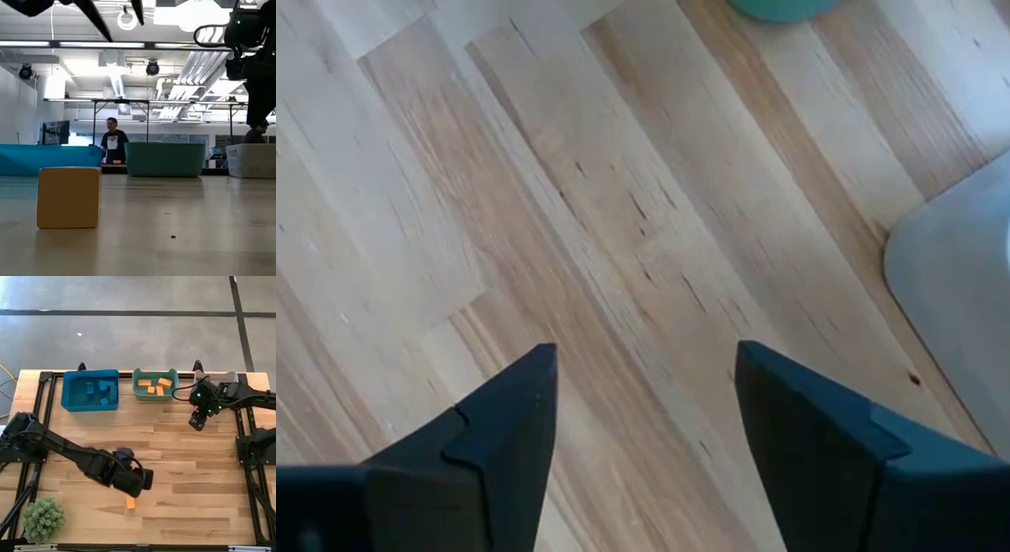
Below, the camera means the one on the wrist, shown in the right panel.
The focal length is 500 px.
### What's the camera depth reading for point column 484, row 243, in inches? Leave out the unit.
8.5

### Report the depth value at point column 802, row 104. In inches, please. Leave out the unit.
9.0

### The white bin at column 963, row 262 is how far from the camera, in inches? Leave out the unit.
6.6

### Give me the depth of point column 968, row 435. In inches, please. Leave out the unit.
9.1

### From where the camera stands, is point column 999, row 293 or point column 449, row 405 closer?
point column 999, row 293

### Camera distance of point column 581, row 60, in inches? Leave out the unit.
8.7

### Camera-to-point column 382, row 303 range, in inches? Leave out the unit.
8.3

